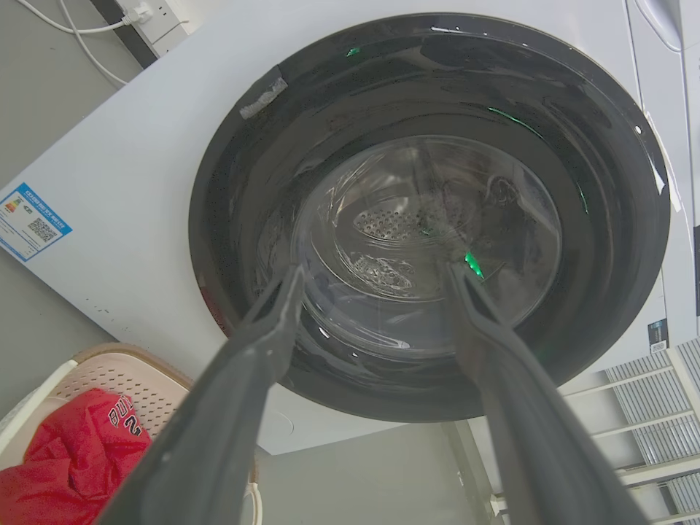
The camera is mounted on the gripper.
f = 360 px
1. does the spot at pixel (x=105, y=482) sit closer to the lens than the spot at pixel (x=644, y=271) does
No
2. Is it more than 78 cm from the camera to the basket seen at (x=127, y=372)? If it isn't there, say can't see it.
No
